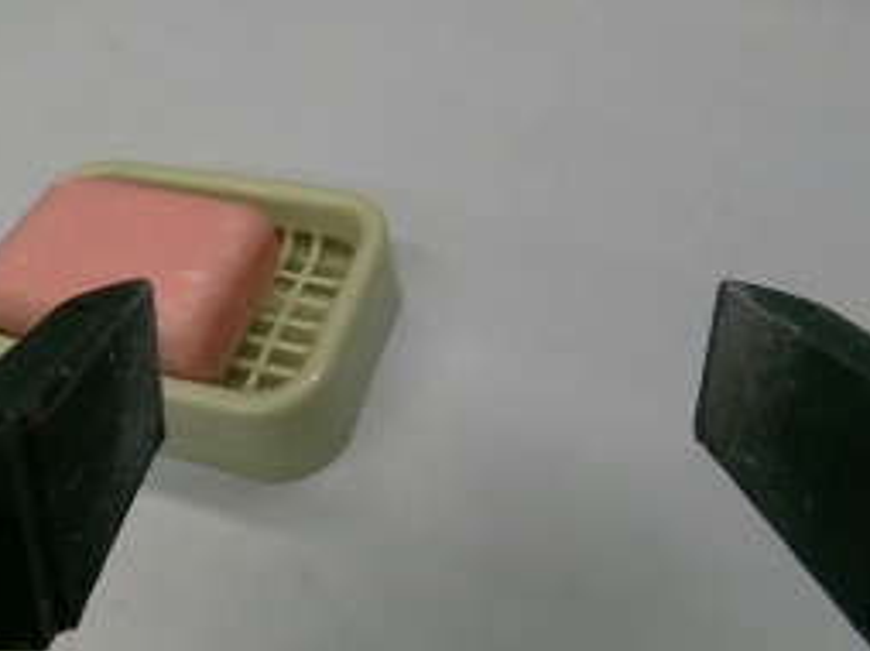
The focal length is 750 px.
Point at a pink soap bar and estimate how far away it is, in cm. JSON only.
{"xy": [111, 231], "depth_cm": 21.4}
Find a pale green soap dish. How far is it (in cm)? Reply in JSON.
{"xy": [262, 426], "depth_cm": 18.8}
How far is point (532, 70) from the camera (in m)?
0.319
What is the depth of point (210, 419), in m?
0.191
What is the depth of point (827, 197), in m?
0.253
